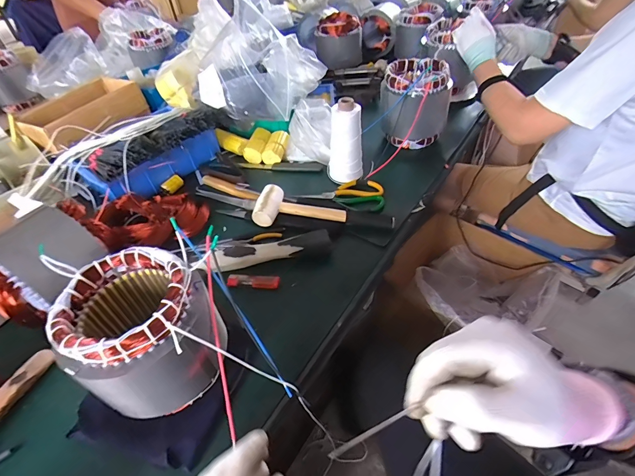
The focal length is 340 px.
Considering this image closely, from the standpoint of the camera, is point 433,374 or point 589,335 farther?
point 589,335

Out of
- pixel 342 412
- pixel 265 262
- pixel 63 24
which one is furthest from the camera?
pixel 63 24

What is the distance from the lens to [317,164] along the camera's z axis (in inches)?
31.02

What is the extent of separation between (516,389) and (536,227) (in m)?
0.92

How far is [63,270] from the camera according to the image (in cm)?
37.4

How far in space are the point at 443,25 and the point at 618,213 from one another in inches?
27.42

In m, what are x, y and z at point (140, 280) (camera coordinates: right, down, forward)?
(-0.219, 0.053, 0.423)

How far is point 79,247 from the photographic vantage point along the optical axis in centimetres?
52.2

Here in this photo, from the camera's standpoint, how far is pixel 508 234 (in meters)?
1.05

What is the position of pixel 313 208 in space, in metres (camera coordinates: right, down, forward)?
(-0.008, -0.056, 0.654)

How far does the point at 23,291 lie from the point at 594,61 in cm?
105.6

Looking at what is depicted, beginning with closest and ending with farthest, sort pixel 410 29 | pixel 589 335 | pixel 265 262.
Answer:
pixel 265 262 < pixel 410 29 < pixel 589 335

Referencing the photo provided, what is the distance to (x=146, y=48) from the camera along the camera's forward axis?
117.6 centimetres

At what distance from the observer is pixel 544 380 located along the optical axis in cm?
21.4

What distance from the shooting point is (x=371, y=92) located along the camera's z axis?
105.7 cm

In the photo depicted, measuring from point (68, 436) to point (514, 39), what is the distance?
1.25m

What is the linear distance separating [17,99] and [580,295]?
2290 millimetres

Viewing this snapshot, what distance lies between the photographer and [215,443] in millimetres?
399

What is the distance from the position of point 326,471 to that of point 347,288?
27.78 inches

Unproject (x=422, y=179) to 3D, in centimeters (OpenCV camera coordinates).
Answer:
(27.3, -15.3, 88.7)

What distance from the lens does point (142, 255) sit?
0.41m

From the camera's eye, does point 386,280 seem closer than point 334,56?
Yes

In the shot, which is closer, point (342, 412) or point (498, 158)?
point (342, 412)
